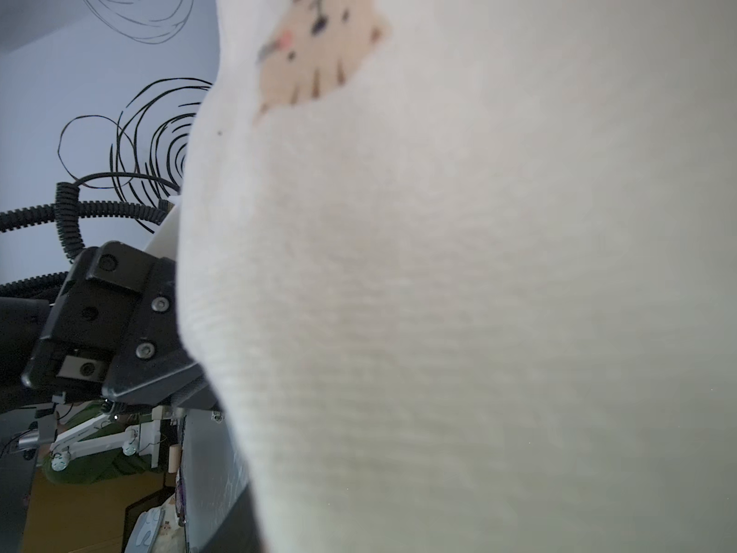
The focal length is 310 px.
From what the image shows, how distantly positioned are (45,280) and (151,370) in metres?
0.123

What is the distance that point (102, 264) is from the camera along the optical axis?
13.9cm

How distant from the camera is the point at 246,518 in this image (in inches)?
2.32

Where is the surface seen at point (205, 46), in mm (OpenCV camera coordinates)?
(-313, -410, 570)

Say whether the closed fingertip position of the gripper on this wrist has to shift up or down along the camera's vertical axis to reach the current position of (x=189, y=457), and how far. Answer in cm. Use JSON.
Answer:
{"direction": "down", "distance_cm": 32.3}

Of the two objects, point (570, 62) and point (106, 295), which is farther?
point (106, 295)

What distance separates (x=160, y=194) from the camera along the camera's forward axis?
0.589 metres

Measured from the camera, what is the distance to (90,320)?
0.136m

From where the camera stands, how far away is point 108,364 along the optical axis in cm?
14.2

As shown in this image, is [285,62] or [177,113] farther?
[177,113]

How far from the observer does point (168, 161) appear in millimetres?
588

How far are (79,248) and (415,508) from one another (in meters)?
0.211

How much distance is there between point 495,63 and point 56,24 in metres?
0.744

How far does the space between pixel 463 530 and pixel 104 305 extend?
0.552 feet

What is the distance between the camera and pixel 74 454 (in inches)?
37.51

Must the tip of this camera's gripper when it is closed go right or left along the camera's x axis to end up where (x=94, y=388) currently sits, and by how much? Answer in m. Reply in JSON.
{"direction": "left", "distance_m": 0.125}

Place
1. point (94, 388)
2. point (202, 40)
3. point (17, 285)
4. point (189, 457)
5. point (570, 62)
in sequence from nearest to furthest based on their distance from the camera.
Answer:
point (570, 62), point (94, 388), point (17, 285), point (202, 40), point (189, 457)

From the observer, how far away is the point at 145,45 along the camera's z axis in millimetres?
524

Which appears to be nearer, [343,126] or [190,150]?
[343,126]

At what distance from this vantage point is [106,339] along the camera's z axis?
5.44 inches

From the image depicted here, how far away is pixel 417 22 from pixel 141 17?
0.720m

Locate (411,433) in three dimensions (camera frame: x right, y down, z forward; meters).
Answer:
(0.007, 0.026, 0.056)

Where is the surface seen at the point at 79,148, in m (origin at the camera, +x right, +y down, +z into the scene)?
(-0.512, -0.211, 0.512)

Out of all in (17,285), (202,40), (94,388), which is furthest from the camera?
(202,40)

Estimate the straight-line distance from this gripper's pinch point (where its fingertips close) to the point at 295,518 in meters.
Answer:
0.042

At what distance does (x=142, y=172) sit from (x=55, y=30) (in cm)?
22.0

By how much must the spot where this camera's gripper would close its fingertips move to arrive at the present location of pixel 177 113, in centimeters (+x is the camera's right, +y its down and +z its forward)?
(-36.6, -34.5, 48.0)
